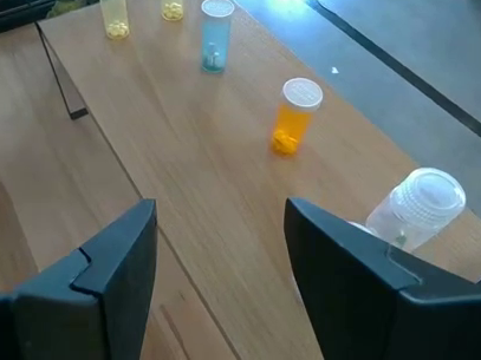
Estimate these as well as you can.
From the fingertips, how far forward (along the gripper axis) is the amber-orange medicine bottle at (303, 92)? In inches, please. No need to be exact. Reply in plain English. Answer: The forward offset of the amber-orange medicine bottle at (303, 92) from the gripper's fingertips along the tool axis is 6 in.
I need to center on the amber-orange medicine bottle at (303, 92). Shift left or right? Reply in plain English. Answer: With the gripper as reference, the amber-orange medicine bottle at (303, 92) sits to the right.
